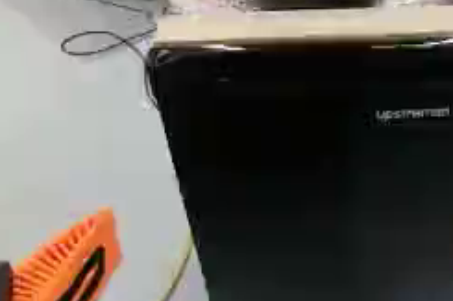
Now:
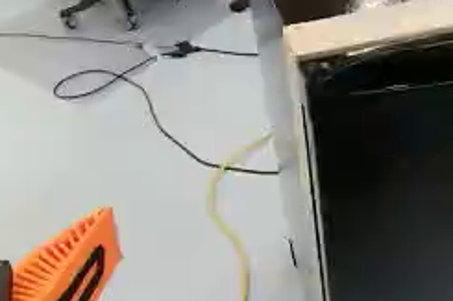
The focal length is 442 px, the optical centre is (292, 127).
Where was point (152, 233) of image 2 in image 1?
[116, 190]
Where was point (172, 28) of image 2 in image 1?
hidden
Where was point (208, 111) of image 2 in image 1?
hidden
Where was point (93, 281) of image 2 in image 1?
on the gripper
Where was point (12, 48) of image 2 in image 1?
out of view
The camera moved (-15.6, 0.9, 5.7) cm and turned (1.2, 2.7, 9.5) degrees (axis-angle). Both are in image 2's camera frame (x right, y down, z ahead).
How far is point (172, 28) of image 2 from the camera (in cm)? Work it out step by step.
Same point in image 1: hidden, so can't triangulate
Depth ≈ 220.3 cm
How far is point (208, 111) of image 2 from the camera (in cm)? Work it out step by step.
Same point in image 1: hidden, so can't triangulate
Depth ≈ 163.4 cm
